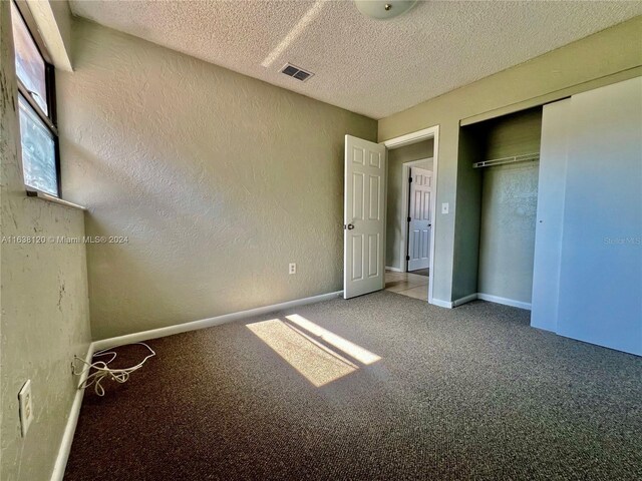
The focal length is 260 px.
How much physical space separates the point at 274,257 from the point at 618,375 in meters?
2.73

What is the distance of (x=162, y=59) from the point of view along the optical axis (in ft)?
6.91

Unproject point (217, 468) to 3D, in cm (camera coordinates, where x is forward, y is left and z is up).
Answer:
(103, 41, -90)

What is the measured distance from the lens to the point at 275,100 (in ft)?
8.87

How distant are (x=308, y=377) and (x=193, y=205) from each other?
1694 millimetres

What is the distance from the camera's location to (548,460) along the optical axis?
1.06m

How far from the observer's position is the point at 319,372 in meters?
1.69

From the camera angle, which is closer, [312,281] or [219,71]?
[219,71]

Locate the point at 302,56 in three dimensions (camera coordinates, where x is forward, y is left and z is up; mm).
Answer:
(2197, 156, 1547)

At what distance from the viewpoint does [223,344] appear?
2078 millimetres

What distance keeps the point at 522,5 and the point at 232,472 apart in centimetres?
299

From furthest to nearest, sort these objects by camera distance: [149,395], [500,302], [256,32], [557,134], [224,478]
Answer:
[500,302] > [557,134] > [256,32] > [149,395] > [224,478]

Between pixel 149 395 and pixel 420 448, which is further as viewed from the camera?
pixel 149 395

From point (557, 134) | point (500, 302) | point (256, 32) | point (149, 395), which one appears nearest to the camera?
point (149, 395)

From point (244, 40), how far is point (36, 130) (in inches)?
57.9

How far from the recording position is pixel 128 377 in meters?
1.62

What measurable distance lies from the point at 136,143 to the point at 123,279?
106 cm

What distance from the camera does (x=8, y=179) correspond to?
72 centimetres

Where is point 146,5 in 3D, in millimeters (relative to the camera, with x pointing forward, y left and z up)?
(1709, 1138, 1538)

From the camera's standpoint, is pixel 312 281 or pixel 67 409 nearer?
pixel 67 409

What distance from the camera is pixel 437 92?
284 centimetres

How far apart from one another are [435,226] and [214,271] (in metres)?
2.45

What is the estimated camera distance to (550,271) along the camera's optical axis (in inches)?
92.4
